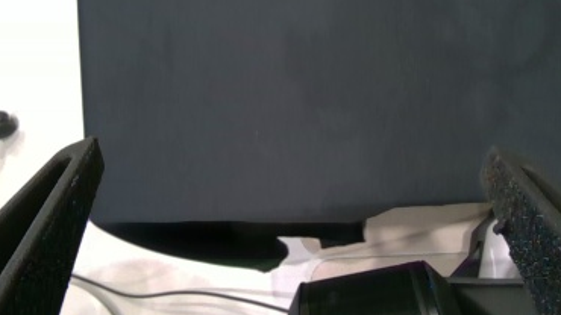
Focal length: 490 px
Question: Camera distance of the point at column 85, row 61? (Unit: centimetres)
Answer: 43.8 centimetres

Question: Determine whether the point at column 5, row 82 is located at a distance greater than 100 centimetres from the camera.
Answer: Yes

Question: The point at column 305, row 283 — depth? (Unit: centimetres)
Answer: 25.8 centimetres

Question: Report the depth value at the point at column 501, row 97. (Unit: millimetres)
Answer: 343 millimetres

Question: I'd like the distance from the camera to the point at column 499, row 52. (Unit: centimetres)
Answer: 34.5 centimetres

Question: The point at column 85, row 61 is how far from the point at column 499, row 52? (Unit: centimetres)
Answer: 33.9 centimetres

